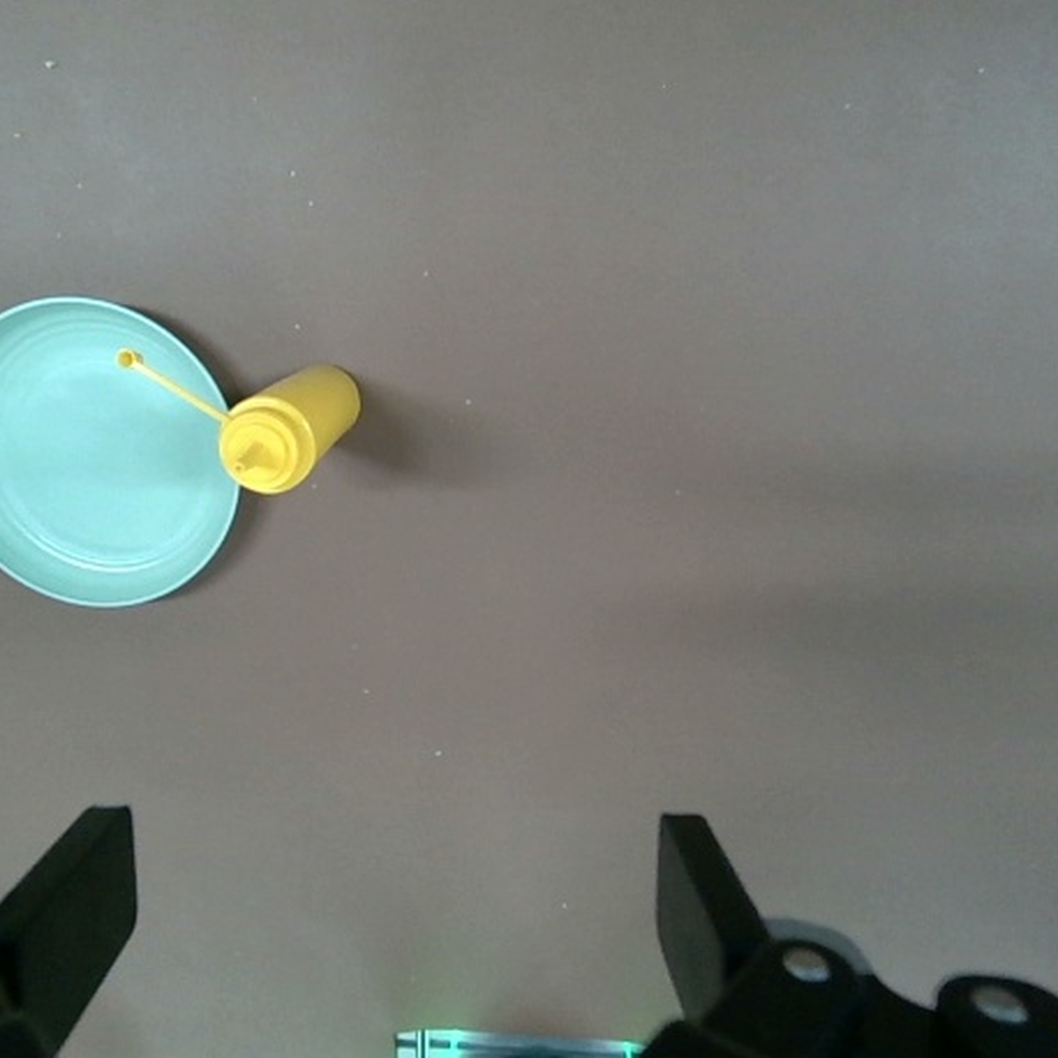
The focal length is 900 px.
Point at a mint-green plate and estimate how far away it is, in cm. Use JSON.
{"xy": [84, 479], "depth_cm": 58.3}
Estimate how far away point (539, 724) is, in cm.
61.1
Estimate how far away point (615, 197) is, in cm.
51.8
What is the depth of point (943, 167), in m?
0.501
